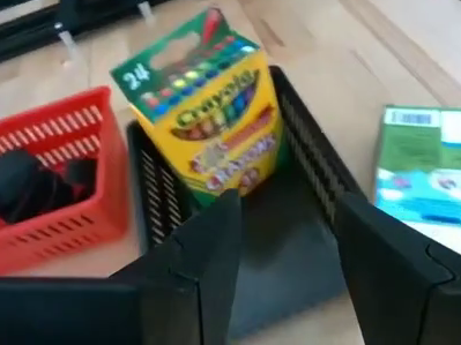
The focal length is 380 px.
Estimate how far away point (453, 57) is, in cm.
30.9
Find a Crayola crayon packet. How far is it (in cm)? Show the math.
Pixel: (208, 120)
Opposite edges: (156, 146), (269, 73)
Apparent span = sqrt((269 - 156)**2 + (146 - 73)**2) = 135 px
Actual span ~ 7.4 cm
Distance from the camera = focal length * actual span / apparent span = 380 * 7.4 / 135 = 20.8 cm
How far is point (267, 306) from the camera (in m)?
0.21
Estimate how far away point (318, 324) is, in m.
0.20
